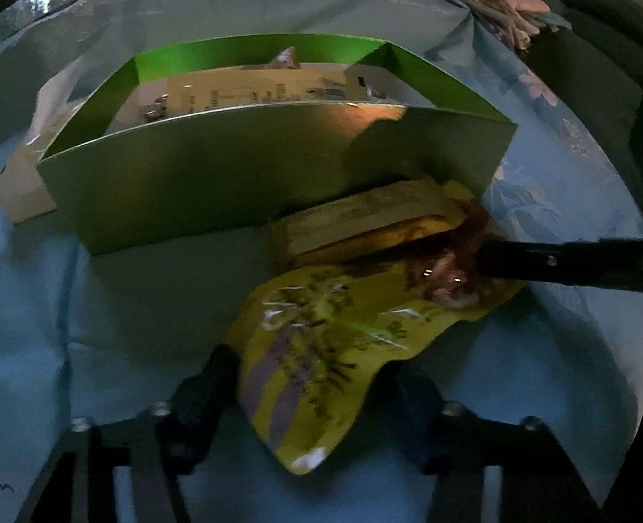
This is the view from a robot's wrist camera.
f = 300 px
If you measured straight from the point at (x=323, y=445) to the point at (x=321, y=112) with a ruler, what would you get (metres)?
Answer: About 0.124 metres.
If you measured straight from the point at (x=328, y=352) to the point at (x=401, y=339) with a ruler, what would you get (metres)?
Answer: About 0.028 metres.
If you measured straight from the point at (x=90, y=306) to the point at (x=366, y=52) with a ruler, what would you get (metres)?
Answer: About 0.323 metres.
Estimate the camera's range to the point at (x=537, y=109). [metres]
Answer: About 0.427 metres.
